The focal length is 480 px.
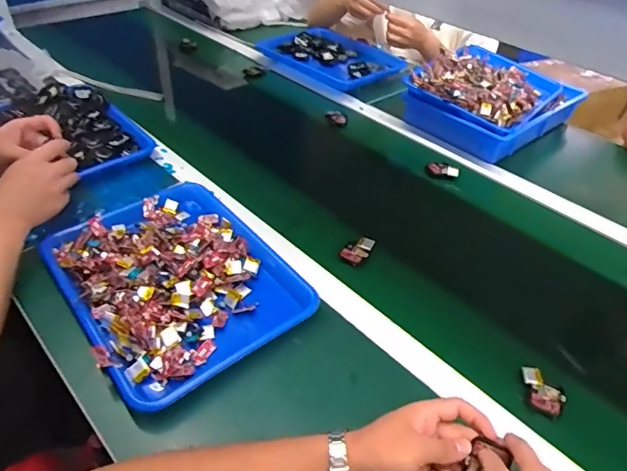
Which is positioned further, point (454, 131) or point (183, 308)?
point (454, 131)

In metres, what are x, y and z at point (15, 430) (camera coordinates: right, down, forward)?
(-0.449, 0.294, 0.721)

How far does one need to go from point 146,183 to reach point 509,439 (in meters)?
0.652

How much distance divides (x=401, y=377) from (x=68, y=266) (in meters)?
0.437

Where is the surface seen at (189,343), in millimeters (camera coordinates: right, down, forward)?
(-143, 125, 554)

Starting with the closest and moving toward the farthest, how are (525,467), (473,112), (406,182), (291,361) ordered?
(525,467)
(291,361)
(473,112)
(406,182)

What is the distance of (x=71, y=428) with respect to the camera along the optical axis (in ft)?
2.465

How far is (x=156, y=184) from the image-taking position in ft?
2.653

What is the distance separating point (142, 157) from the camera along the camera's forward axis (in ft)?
2.727

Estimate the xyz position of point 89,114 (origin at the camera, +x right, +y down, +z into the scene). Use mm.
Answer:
(-409, -219, 872)

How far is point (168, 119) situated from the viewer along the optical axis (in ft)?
4.526

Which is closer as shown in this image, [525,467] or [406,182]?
[525,467]

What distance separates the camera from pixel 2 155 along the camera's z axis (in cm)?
72.1

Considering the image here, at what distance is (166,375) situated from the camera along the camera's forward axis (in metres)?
0.518

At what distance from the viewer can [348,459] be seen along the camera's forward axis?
0.420m

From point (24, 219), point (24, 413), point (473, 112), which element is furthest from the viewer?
point (473, 112)

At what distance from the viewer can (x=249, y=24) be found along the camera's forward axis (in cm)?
133.1

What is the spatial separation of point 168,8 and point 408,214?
1.043 meters

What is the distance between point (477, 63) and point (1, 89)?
102.6 centimetres

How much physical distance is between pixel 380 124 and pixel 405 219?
29.7cm

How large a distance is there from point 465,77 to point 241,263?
644mm

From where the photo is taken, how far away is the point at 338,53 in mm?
1185

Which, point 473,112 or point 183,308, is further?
point 473,112
